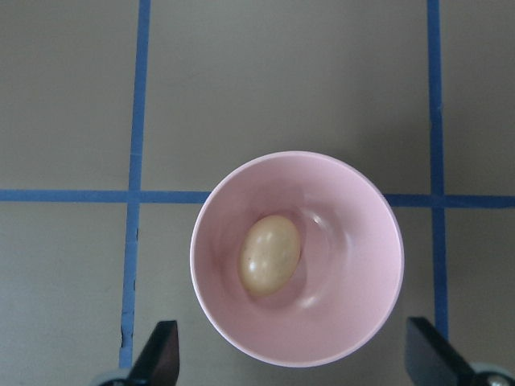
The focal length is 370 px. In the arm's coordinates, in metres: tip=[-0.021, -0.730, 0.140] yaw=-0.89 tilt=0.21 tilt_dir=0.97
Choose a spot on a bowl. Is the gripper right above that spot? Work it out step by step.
Bowl: pixel (339, 297)
Going straight down, the gripper lands at: (286, 286)
Error right in the image ≈ 0.037 m
Error up in the image ≈ -0.007 m
Image right, in the arm's axes = (cos(yaw), sin(yaw)) = (cos(-0.89), sin(-0.89)) = (0.629, -0.777)
Image up, in the arm's axes = (-sin(yaw), cos(yaw)) = (0.777, 0.629)
Move = error right × image right + error up × image up = 0.037 × (0.629, -0.777) + (-0.007) × (0.777, 0.629) = (0.018, -0.033) m
Target = tip + move = (-0.021, -0.730) + (0.018, -0.033) = (-0.003, -0.763) m
Length of the move = √(0.018² + (-0.033)²) = 0.038 m
Lined up (within 0.02 m)? 0.038 ≥ 0.02, so no
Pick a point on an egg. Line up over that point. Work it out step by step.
Egg: pixel (270, 247)
Going straight down, the gripper lands at: (286, 286)
Error right in the image ≈ -0.012 m
Error up in the image ≈ 0.030 m
Image right, in the arm's axes = (cos(yaw), sin(yaw)) = (cos(-0.89), sin(-0.89)) = (0.629, -0.777)
Image up, in the arm's axes = (-sin(yaw), cos(yaw)) = (0.777, 0.629)
Move = error right × image right + error up × image up = -0.012 × (0.629, -0.777) + 0.030 × (0.777, 0.629) = (0.016, 0.028) m
Target = tip + move = (-0.021, -0.730) + (0.016, 0.028) = (-0.005, -0.702) m
Length of the move = √(0.016² + 0.028²) = 0.032 m
Lined up before moving (within 0.02 m)? 0.032 ≥ 0.02, so no
